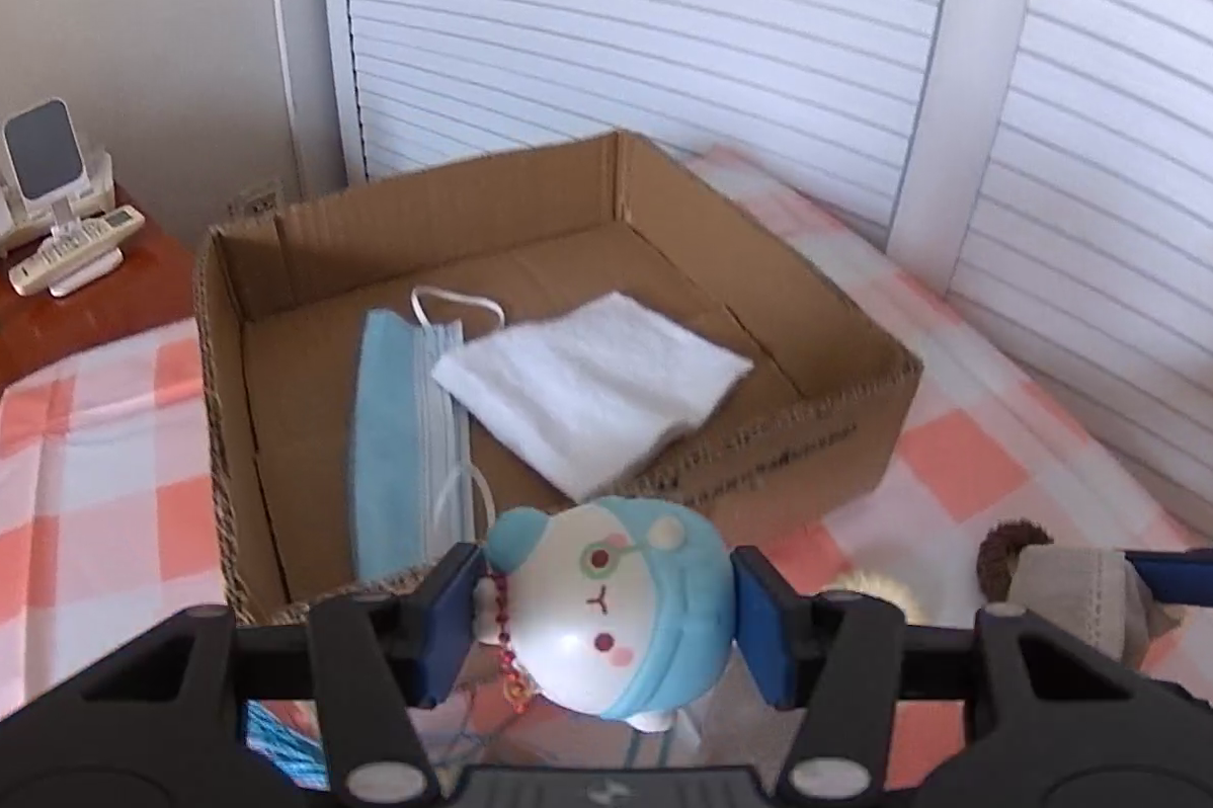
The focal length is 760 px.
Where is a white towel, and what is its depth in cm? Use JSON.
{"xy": [585, 393], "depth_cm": 32.6}
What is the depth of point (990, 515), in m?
0.316
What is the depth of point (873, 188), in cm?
52.2
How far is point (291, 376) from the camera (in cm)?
35.3
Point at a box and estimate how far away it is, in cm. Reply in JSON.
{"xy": [546, 229], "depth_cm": 45.2}
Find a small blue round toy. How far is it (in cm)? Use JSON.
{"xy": [608, 603], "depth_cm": 12.5}
